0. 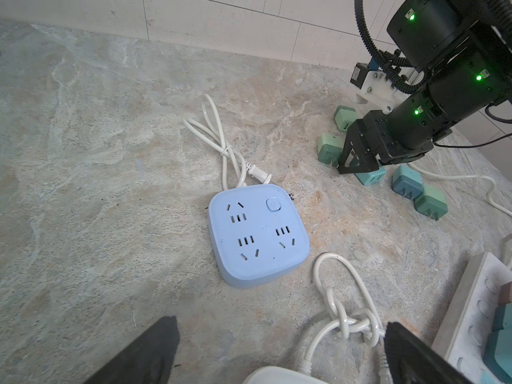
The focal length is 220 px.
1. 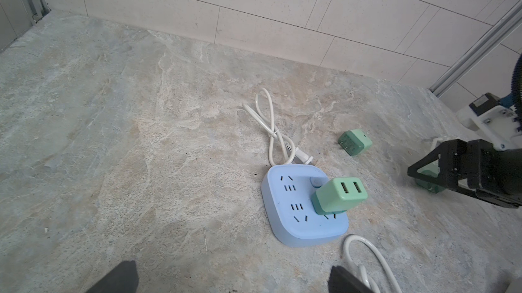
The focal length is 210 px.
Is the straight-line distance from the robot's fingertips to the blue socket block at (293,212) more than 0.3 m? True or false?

False

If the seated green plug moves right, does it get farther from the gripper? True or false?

True

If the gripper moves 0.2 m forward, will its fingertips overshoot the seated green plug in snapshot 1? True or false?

True

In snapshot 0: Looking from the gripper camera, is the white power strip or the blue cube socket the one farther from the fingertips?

blue cube socket

